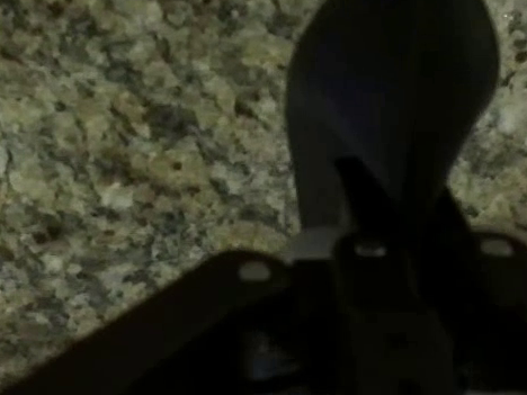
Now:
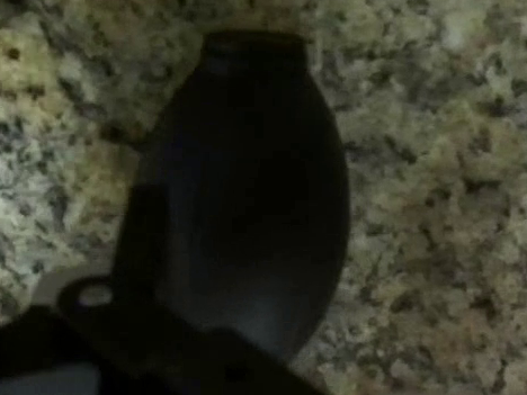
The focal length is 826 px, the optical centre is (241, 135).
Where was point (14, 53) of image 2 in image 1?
[177, 165]
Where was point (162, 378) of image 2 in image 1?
on the gripper
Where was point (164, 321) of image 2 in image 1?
on the gripper
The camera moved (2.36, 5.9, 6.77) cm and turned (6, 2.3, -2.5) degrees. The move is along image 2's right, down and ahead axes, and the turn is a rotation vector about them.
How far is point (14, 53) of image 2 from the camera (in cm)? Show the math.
Same point in image 1: (177, 165)
Lens distortion: small
With the camera's turn undone = (177, 165) rotated by (-6, -2.3, 2.5) degrees = (140, 249)
Shift in y = 249 - 53 = 196 px
Pixels from centre = 249 - 135 = 114 px
Depth = (focal length * move down - pixels from centre * move ahead) / shift = (826 * 5.9 - 114 * 6.77) / 196 = (4873.4 - 771.78) / 196 = 4101.62 / 196 = 20.9 cm
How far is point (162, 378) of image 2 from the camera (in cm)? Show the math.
Same point in image 1: it moves with the camera, so can't triangulate
Estimated depth ~ 9.1 cm
